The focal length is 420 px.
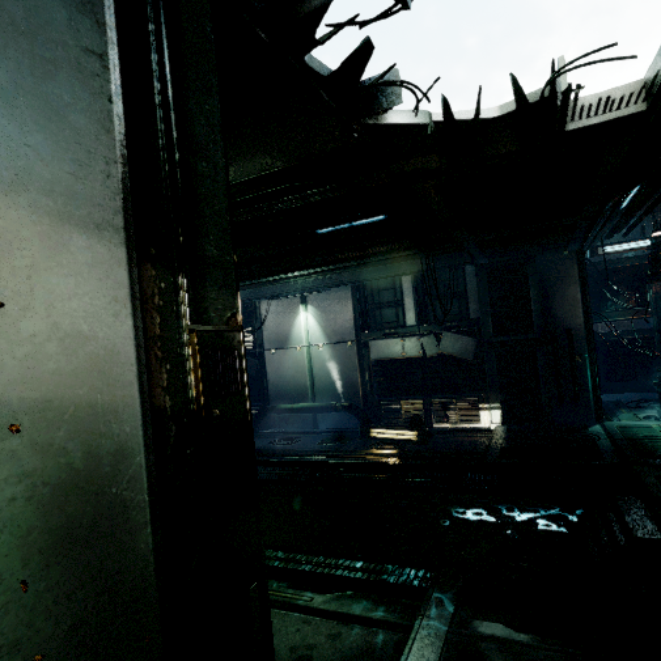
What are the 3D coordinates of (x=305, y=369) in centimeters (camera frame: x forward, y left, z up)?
(1350, 76, -127)

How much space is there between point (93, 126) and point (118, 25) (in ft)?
1.27

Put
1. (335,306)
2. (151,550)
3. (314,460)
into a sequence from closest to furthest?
1. (151,550)
2. (314,460)
3. (335,306)

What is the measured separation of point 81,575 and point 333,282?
1106cm

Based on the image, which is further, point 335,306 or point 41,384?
point 335,306

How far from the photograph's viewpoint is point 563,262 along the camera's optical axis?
33.4ft

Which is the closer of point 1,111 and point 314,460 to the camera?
point 1,111

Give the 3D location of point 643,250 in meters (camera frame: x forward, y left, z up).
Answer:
(12.30, -9.56, 2.43)

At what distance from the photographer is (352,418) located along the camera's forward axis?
1277cm

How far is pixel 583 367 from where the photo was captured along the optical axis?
10.0 m

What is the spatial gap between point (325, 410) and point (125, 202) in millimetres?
11623

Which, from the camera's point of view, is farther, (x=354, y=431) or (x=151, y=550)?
(x=354, y=431)

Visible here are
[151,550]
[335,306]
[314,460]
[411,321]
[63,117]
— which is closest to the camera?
[63,117]

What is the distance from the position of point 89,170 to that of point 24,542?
37.5 inches

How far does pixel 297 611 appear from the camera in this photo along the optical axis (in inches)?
163

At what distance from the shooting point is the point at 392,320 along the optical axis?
12204mm

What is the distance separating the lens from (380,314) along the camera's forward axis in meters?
12.4

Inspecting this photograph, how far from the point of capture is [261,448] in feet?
38.0

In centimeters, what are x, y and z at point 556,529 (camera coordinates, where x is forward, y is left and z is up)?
(621, -348, -305)

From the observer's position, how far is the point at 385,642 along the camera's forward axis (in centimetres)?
356

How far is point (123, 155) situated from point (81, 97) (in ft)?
0.55

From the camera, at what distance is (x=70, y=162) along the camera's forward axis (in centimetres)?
117

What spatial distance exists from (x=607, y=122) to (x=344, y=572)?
5.31 meters
